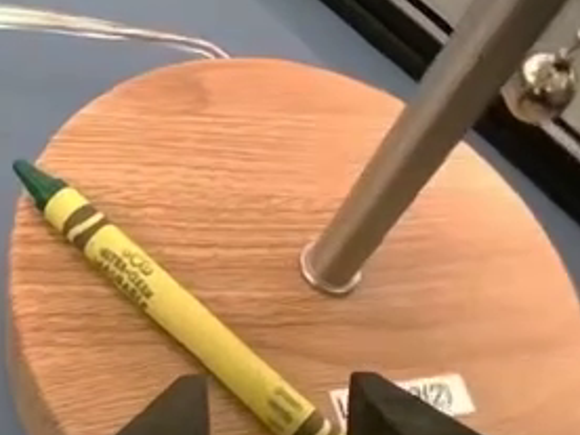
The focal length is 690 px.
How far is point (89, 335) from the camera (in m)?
0.130
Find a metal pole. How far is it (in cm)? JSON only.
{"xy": [337, 257], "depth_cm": 14.2}
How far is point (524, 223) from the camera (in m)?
0.176
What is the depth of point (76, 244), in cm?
13.7
